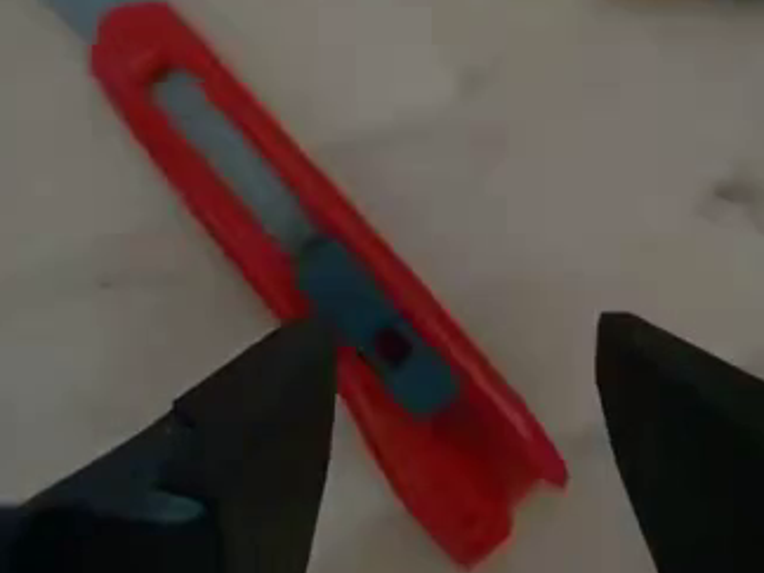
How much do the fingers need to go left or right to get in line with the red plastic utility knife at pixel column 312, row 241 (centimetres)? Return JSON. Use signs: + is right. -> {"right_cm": -3.0}
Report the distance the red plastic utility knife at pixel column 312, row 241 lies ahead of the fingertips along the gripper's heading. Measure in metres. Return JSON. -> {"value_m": 0.059}
